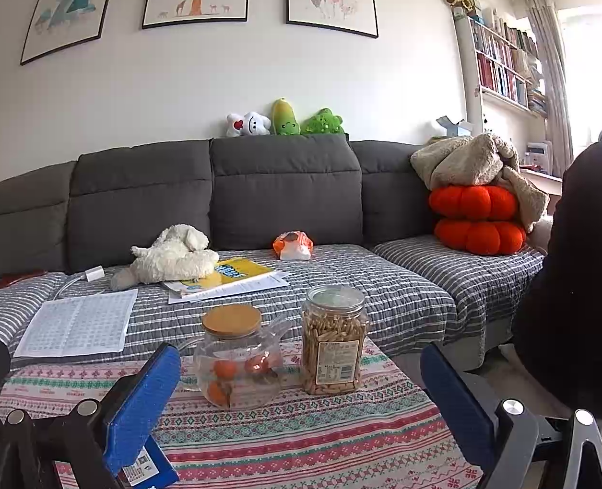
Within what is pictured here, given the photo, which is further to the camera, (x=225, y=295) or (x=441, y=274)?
(x=441, y=274)

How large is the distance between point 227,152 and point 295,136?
11.20 inches

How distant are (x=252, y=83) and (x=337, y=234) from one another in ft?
2.546

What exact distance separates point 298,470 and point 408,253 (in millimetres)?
806

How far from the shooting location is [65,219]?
2.785ft

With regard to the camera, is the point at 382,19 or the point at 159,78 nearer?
the point at 159,78

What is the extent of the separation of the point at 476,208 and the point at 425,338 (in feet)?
1.763

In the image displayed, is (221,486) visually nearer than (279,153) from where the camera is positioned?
Yes

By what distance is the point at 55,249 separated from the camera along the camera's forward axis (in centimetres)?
81.6

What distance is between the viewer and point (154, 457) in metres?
0.245

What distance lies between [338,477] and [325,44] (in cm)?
158.9

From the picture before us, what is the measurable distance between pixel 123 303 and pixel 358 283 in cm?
53.8

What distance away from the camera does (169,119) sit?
3.617 feet

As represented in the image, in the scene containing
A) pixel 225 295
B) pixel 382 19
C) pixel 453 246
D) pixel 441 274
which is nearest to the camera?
pixel 225 295

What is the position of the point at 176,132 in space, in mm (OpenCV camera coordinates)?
(-528, -484, 1122)

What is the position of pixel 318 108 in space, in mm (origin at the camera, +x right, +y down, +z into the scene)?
(79, -636, 1281)

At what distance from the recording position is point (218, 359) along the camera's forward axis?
365mm

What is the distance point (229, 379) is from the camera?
36.5 centimetres

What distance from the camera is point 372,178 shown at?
1170 millimetres

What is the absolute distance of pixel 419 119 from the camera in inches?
56.54

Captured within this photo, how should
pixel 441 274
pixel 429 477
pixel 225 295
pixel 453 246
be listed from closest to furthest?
pixel 429 477 < pixel 225 295 < pixel 441 274 < pixel 453 246

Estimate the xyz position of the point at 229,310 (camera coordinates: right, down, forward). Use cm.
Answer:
(-10.4, 9.6, 41.4)

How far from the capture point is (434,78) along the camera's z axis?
4.664 feet
